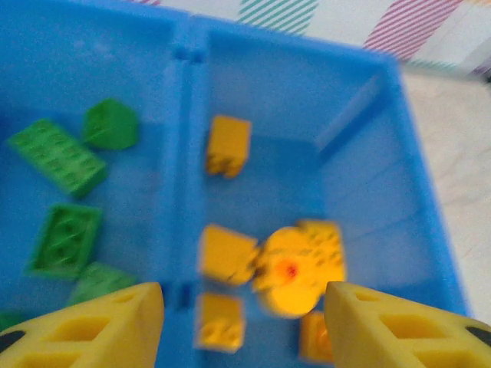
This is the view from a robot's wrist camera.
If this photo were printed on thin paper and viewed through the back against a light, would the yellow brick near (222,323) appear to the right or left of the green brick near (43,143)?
Left.

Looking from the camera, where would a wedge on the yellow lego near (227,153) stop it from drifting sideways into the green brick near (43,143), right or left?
Left.

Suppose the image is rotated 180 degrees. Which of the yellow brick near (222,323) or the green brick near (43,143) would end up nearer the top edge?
The yellow brick.

